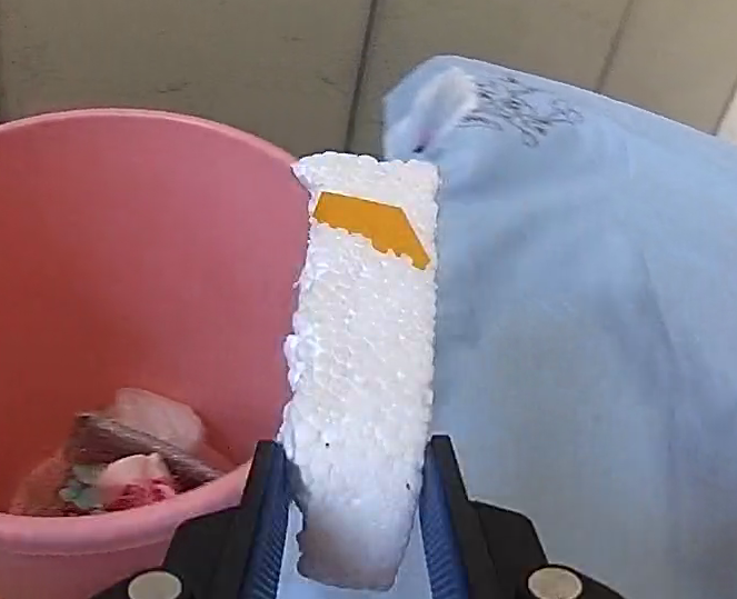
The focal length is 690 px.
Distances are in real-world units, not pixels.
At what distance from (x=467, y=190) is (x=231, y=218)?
0.114 meters

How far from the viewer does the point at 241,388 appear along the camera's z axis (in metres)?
0.396

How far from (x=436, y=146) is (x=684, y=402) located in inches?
7.20

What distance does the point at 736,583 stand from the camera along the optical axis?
0.202 m

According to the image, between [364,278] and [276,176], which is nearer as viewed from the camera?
[364,278]

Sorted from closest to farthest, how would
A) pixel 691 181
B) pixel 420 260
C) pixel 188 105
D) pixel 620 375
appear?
pixel 420 260
pixel 620 375
pixel 691 181
pixel 188 105

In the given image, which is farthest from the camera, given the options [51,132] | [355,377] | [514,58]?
[514,58]

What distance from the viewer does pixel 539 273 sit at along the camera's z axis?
0.298m

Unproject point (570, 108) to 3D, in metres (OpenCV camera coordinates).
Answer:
(0.121, -0.114, 0.386)

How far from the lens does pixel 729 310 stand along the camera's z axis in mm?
311

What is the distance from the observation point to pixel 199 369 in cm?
40.5

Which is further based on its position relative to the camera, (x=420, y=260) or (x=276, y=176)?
(x=276, y=176)

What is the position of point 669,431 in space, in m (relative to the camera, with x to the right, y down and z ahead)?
(0.119, 0.052, 0.249)

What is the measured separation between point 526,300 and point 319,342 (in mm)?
172

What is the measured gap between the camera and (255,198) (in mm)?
317

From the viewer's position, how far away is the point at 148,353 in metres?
0.398

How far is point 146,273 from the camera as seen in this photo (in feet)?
1.176

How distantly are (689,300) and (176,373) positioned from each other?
0.975 feet

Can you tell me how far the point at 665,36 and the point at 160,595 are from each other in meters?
1.059

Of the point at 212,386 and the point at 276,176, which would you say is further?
the point at 212,386

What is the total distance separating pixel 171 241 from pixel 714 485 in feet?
0.921

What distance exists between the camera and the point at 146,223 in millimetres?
342

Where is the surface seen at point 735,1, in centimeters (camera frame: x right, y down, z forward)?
(60.3, -48.4, 92.9)
